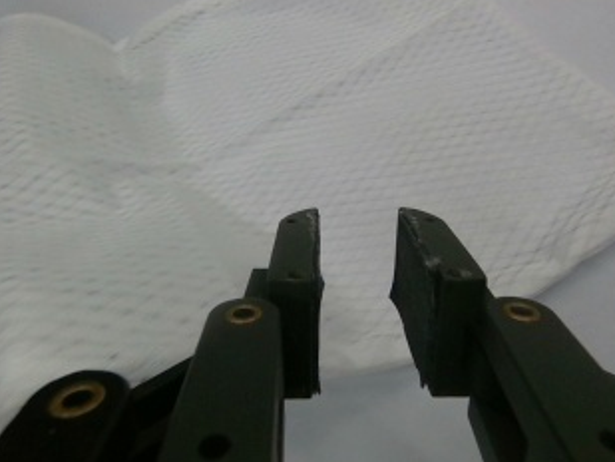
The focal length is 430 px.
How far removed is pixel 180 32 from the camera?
304 mm

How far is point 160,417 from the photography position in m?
0.07

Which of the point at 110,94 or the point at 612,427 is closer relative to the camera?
the point at 612,427

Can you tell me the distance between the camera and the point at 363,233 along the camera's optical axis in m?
0.19

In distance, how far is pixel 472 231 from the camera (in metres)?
0.18

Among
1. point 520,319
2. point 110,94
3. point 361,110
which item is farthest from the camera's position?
point 110,94

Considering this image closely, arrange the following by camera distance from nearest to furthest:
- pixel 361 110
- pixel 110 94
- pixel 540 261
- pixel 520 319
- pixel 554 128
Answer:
1. pixel 520 319
2. pixel 540 261
3. pixel 554 128
4. pixel 361 110
5. pixel 110 94

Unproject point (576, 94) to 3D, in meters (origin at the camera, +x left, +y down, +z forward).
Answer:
(-0.127, -0.064, 0.195)

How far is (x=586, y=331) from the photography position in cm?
14.8

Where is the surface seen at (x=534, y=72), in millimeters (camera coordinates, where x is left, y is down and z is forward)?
(-113, -79, 208)

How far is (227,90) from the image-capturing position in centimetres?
26.1

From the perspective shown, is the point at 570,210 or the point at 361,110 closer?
the point at 570,210

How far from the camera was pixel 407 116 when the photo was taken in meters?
0.22

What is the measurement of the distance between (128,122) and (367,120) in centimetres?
14.0

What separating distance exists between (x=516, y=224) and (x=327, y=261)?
0.265 feet

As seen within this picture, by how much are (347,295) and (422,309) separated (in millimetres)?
98

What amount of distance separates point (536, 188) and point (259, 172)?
13.1 centimetres

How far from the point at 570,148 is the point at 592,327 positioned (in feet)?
0.26

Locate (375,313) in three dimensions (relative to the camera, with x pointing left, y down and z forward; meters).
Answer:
(-0.027, 0.033, 0.172)

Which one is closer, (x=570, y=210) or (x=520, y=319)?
(x=520, y=319)

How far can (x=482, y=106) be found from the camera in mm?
207

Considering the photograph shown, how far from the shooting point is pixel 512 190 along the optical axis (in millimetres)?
182
